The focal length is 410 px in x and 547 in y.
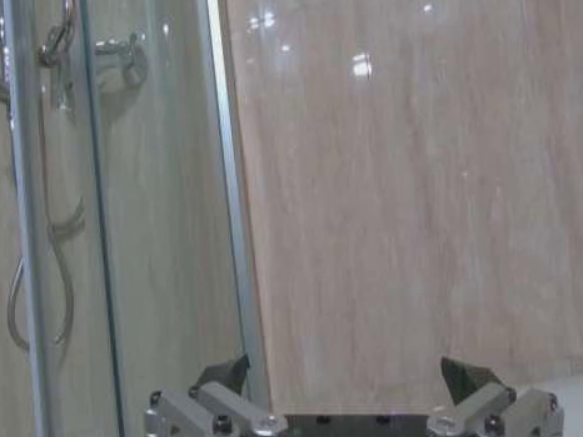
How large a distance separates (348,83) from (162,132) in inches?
14.44

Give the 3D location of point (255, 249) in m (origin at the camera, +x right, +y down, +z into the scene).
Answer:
(-0.071, 0.050, 0.822)

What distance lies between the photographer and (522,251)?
684 millimetres

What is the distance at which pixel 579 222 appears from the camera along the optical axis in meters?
0.660

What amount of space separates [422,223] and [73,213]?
55.7cm

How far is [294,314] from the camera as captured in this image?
30.86 inches

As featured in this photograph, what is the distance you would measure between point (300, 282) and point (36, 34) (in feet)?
1.637

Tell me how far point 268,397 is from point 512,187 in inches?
21.44

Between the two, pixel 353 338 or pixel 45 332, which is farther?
pixel 353 338

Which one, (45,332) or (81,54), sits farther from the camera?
(81,54)

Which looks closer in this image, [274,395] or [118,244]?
[118,244]

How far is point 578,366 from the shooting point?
2.074 ft

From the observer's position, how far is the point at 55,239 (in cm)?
43.3

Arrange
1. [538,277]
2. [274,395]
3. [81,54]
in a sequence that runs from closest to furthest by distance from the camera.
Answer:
[81,54]
[538,277]
[274,395]

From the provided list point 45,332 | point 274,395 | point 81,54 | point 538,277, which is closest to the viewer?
point 45,332

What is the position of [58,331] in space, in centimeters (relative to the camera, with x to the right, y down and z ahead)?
(-22.9, 8.4, 41.5)

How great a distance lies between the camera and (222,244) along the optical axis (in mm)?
788

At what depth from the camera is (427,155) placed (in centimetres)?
75.4

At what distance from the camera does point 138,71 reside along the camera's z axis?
1.970 ft

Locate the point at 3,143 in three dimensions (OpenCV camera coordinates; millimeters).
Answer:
(-652, -126, 983)

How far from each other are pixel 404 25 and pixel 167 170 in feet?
1.627

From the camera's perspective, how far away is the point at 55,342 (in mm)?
411

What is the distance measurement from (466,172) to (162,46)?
557mm
